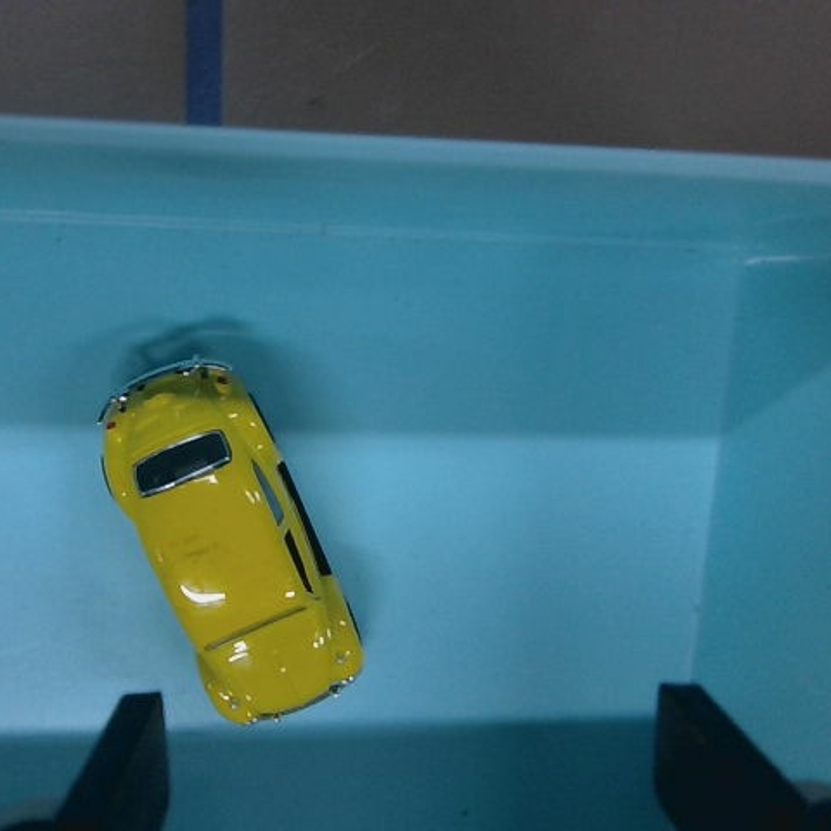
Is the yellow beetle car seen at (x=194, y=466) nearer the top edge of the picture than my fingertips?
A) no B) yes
B
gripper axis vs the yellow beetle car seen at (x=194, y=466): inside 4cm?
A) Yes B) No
B
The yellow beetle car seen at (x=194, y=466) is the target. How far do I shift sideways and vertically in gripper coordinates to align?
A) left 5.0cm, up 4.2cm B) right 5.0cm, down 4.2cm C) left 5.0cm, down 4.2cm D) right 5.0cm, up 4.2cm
A
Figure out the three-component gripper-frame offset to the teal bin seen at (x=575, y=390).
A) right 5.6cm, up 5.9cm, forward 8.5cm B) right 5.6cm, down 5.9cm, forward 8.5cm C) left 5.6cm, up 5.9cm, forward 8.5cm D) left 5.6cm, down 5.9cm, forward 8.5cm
A
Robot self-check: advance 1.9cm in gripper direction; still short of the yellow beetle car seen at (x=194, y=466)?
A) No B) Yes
B
